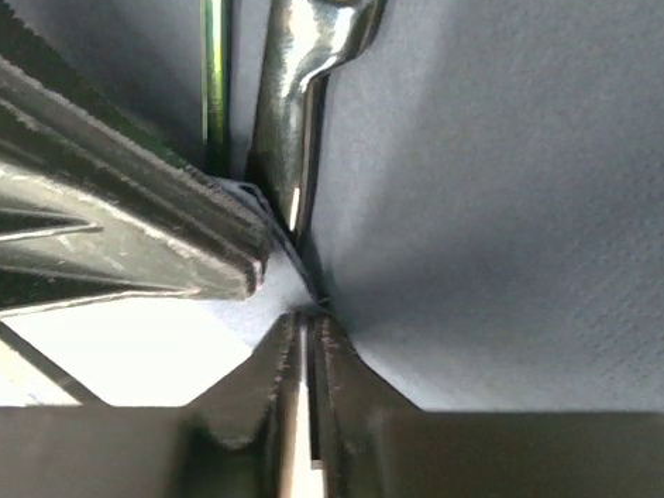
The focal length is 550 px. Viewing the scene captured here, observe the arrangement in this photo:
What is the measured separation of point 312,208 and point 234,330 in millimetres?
72

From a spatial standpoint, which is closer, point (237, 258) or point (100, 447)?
point (100, 447)

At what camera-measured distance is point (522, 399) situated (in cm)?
12.8

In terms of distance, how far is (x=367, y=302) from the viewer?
0.139 metres

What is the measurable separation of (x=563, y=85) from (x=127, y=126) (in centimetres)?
8.1

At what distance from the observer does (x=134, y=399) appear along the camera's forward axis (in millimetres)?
292

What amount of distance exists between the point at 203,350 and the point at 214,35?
131 millimetres

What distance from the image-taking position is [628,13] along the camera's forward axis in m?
0.075

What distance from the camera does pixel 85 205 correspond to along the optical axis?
103 millimetres

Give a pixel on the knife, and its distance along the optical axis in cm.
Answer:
(316,51), 9.9 cm

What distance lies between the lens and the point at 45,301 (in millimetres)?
124

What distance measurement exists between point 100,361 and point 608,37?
0.917 feet

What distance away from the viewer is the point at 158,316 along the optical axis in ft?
0.702

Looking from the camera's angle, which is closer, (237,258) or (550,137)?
(550,137)

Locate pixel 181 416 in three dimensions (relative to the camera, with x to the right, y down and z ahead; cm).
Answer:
(-1.1, 1.2, 4.0)

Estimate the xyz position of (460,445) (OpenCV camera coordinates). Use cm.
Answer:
(0.8, 1.2, 3.3)

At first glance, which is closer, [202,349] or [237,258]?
[237,258]

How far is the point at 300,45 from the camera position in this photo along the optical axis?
100 millimetres
